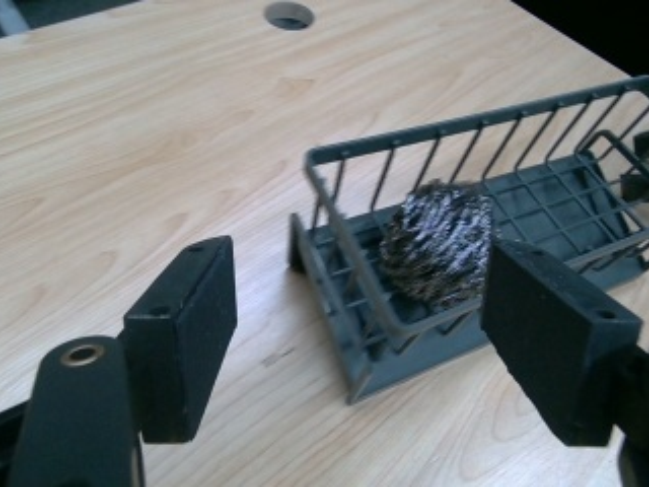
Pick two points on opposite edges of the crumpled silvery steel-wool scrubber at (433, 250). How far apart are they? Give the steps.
Actual size ≈ 5.7 cm
Edge pixels: (424, 303), (445, 185)
Size in the image = √((445 − 424)² + (303 − 185)²) = 120 px
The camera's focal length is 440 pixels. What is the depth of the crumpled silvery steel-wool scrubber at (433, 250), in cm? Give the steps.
Depth = focal length × actual size ÷ size in the image = 440 × 5.7 ÷ 120 = 20.9 cm
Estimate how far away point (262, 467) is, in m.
0.218
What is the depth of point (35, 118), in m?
0.319
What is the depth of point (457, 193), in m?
0.207
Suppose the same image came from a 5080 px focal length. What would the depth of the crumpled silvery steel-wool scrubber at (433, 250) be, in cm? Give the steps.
Depth = focal length × actual size ÷ size in the image = 5080 × 5.7 ÷ 120 = 241.3 cm
